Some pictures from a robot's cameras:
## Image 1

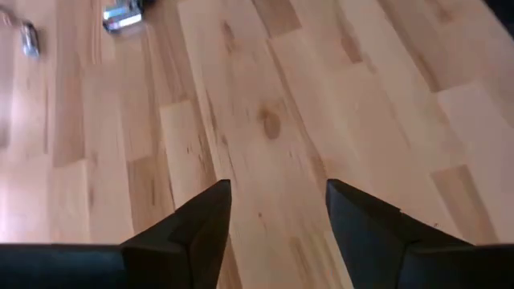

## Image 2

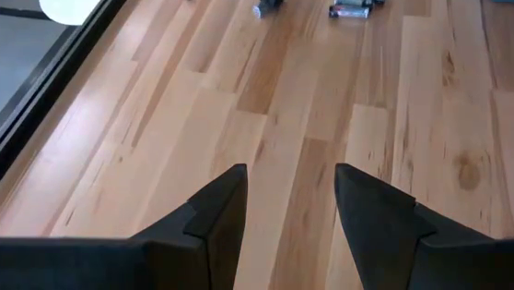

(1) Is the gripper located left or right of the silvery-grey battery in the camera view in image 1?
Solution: right
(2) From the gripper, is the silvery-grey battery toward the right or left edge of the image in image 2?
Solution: right
